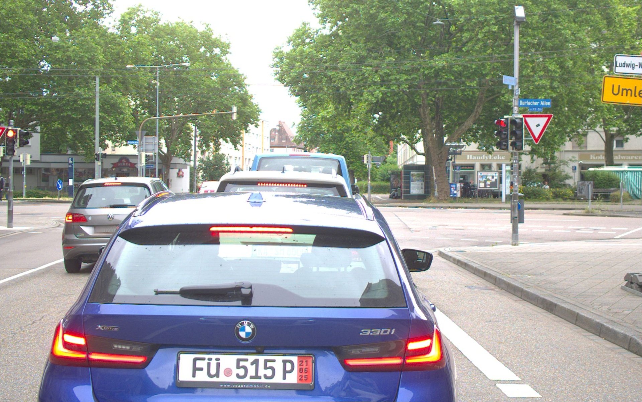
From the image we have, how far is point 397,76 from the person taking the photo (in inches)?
2700

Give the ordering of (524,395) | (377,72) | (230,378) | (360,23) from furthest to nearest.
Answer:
(360,23) → (377,72) → (524,395) → (230,378)

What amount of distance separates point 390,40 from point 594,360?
201 feet

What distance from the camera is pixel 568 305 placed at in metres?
13.6

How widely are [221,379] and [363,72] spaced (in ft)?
217

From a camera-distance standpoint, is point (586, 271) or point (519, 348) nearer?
point (519, 348)

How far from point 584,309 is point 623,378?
4.11 meters

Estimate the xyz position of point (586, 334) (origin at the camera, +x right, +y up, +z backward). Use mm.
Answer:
(2789, -1425, -11945)

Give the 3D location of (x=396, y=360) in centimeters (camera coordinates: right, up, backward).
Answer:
(30, -62, -437)

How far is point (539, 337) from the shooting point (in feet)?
38.2

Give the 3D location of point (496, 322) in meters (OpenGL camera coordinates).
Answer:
(1.99, -1.39, -12.82)

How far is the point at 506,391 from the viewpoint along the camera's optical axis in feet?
27.9

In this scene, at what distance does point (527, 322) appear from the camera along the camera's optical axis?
1302 cm

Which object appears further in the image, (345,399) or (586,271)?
(586,271)

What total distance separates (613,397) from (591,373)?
1.05 m

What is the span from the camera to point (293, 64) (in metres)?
72.7

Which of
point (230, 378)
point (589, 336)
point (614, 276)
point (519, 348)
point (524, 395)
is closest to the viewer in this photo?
point (230, 378)

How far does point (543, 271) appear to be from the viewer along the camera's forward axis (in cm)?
1853

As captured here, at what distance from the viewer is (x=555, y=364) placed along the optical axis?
9.85 meters

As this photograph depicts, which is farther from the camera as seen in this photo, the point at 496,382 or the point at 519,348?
the point at 519,348

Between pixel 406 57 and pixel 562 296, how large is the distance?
185 feet

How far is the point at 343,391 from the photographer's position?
4402 mm

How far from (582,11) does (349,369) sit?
66.4 meters
